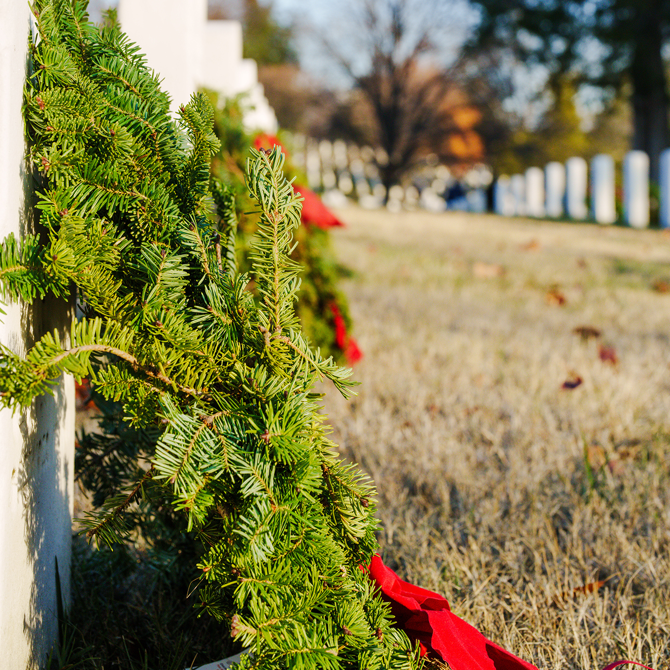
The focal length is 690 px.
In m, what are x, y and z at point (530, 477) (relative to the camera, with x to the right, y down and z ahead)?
(0.52, 0.38, 1.88)

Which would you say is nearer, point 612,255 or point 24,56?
point 24,56

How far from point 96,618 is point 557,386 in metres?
1.96

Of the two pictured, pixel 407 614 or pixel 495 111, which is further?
pixel 495 111

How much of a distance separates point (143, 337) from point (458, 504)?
1070 millimetres

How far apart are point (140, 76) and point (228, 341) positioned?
432mm

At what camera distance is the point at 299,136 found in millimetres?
27501

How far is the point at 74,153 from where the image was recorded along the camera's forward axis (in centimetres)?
94

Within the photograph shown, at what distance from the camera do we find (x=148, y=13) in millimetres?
2831

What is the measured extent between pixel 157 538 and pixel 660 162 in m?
15.1

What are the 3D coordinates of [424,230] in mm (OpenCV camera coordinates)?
(1177, -1375, 9092)

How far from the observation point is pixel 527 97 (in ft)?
101

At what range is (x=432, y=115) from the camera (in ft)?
88.9

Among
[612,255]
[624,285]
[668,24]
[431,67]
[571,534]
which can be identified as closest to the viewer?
[571,534]

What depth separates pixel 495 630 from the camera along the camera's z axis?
4.25ft

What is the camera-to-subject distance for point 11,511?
94cm

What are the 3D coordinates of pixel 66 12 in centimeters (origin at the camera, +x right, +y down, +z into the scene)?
(-40, -48, 101)

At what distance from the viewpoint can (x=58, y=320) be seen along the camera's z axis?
1.13 m

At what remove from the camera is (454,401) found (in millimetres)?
2508

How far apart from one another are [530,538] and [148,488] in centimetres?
89

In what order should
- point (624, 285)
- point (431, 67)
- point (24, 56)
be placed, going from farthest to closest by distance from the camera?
point (431, 67), point (624, 285), point (24, 56)

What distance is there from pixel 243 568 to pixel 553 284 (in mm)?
4482

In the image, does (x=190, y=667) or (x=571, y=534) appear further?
(x=571, y=534)
